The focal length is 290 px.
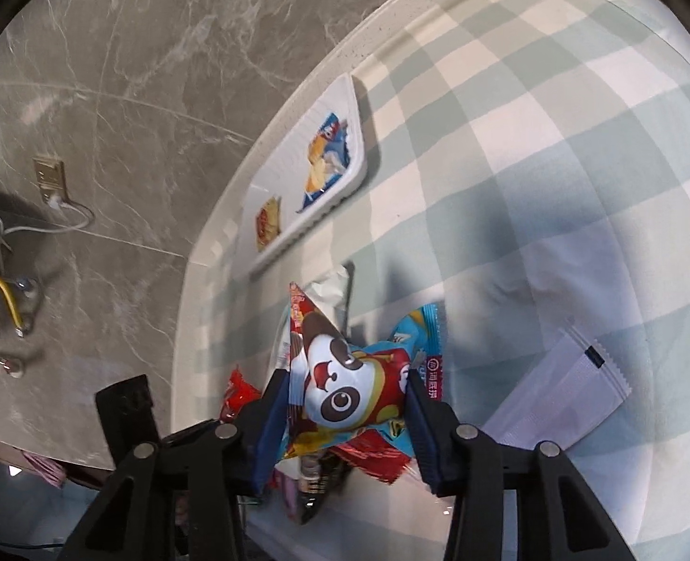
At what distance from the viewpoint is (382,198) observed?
21.7cm

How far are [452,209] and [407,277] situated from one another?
5.1 cm

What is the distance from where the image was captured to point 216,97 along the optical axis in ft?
1.03

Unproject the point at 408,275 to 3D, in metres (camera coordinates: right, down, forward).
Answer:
(0.040, -0.003, 0.178)

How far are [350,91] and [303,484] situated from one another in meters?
0.35

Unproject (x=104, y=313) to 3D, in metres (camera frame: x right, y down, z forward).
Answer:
(-0.559, 0.064, 0.500)

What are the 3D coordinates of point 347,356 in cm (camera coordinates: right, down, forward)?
(0.1, 2.8, 10.6)

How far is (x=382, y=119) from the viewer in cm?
24.5

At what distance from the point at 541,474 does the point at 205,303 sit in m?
0.66

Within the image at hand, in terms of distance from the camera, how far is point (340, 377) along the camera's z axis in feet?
0.33

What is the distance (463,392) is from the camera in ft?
0.43

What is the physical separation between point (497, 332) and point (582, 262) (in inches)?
2.13

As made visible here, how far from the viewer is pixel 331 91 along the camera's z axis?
0.984ft

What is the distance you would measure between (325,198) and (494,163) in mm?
137

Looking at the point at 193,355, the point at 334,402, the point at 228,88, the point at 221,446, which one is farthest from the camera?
the point at 193,355

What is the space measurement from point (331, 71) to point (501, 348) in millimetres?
343

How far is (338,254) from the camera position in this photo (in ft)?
0.80

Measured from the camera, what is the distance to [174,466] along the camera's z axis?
2.27 inches

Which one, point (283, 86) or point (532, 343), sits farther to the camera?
point (283, 86)

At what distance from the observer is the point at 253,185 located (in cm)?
44.5

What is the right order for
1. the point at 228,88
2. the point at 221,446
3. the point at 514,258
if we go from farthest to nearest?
the point at 228,88
the point at 514,258
the point at 221,446

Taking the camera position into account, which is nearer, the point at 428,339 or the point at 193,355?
the point at 428,339

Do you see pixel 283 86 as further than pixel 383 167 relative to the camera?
Yes
